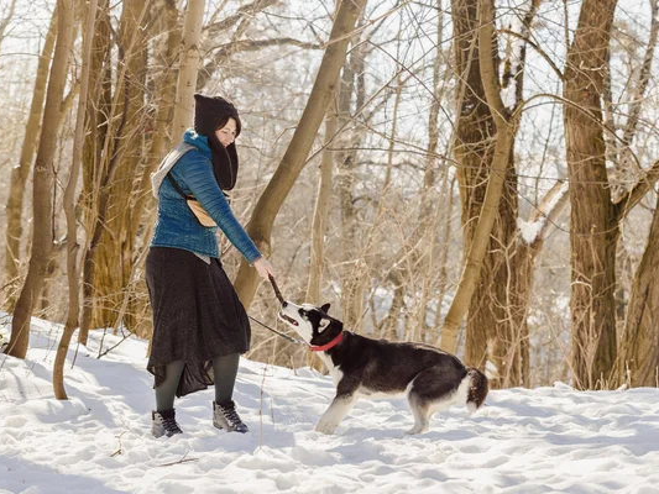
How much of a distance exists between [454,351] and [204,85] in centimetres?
629

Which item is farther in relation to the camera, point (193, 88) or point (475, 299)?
point (475, 299)

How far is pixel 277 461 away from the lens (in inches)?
161

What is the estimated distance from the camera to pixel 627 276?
50.7ft

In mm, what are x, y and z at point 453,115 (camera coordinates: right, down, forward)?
(1809, -1927, 11302)

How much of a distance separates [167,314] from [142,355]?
369 cm

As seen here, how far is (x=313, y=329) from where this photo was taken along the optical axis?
505 cm

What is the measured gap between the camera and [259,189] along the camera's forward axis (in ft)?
57.6

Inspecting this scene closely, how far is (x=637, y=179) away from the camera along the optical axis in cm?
949

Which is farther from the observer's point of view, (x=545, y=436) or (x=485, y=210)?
(x=485, y=210)

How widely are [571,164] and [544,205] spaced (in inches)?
74.8

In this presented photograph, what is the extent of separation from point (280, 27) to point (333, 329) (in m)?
10.7

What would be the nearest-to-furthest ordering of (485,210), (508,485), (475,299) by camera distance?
(508,485) → (485,210) → (475,299)

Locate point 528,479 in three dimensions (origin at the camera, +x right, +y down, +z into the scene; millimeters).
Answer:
(956, 1119, 3714)

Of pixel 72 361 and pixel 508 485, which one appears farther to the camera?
pixel 72 361

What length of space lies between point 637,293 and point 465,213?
2.33 m

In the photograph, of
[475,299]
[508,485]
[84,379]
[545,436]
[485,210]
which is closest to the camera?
[508,485]

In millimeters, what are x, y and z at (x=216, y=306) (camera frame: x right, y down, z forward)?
(-673, 359, 4600)

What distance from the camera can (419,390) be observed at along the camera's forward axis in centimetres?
485

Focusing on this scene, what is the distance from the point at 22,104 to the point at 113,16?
10946mm

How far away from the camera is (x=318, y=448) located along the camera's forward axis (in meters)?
4.49

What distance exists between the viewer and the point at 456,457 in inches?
167

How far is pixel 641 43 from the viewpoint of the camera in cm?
834
